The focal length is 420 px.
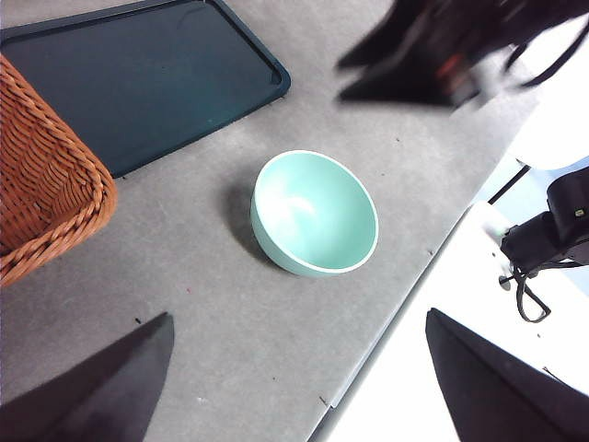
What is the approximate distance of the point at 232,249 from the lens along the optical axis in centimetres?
37.0

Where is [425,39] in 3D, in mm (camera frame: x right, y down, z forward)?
(85, -126, 289)

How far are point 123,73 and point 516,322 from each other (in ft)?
1.65

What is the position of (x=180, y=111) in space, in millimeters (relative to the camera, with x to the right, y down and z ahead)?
(-118, -107, 409)

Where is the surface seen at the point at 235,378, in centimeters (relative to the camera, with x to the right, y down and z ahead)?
(-5.1, 12.0, 32.0)

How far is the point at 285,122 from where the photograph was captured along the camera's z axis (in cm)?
47.6

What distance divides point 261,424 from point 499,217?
0.43 meters

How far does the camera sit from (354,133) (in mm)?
522

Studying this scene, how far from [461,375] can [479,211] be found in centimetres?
50.8

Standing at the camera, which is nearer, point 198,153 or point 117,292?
point 117,292

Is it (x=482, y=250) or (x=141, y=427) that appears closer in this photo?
(x=141, y=427)

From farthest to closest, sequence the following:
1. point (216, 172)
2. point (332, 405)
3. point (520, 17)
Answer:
point (216, 172)
point (332, 405)
point (520, 17)

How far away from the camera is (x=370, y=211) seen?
0.39 meters

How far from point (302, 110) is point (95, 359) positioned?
439mm

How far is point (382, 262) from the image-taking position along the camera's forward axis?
1.455 feet

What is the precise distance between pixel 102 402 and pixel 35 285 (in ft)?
0.81

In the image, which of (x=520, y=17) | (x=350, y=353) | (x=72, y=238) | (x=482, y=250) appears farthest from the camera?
(x=482, y=250)

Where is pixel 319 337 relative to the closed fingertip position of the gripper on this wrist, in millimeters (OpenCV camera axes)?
(15, 73, 245)

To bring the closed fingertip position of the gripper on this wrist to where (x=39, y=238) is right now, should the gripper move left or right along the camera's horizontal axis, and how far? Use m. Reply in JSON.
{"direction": "left", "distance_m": 0.153}

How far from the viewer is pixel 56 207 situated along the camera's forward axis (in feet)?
0.97

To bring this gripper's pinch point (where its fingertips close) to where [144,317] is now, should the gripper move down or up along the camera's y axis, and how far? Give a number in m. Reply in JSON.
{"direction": "down", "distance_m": 0.041}

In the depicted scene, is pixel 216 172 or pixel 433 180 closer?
pixel 216 172

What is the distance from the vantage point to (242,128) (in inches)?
17.37

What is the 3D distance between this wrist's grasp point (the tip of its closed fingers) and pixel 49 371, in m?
0.23

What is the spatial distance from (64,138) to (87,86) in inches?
4.79

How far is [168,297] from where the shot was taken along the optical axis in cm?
32.5

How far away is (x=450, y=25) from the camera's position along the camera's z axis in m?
0.28
